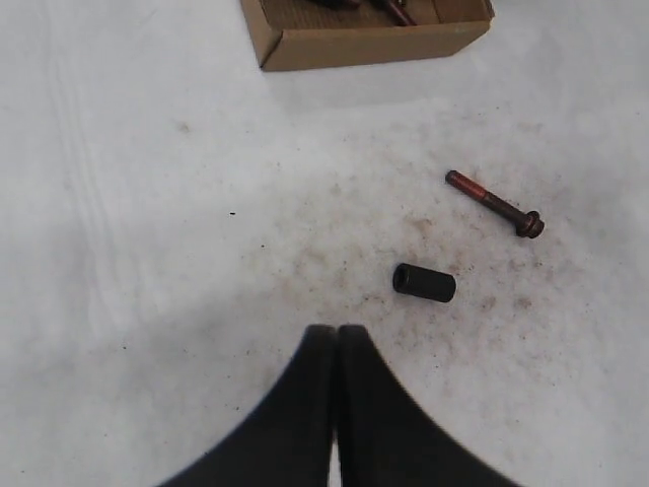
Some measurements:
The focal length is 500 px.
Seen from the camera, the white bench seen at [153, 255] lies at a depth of 0.25 m.
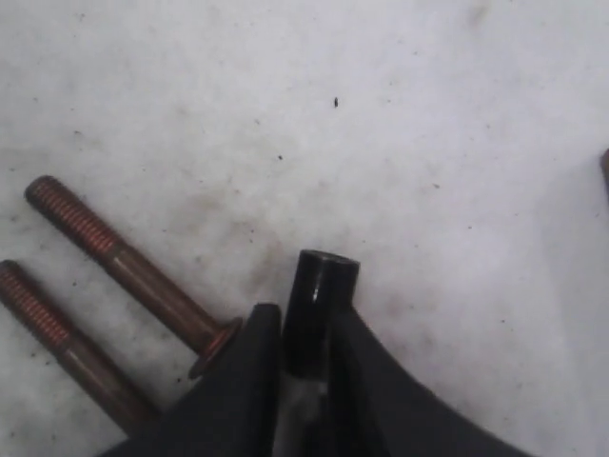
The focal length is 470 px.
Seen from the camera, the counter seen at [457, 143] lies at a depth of 0.15 m.
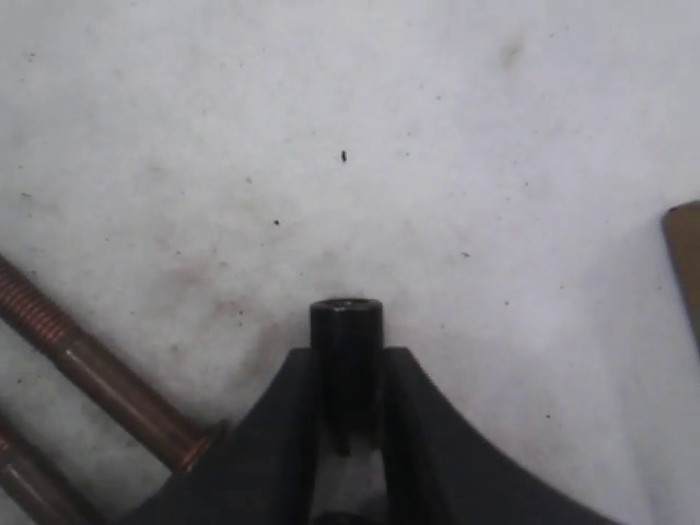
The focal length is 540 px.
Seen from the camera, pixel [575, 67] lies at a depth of 0.14 m.
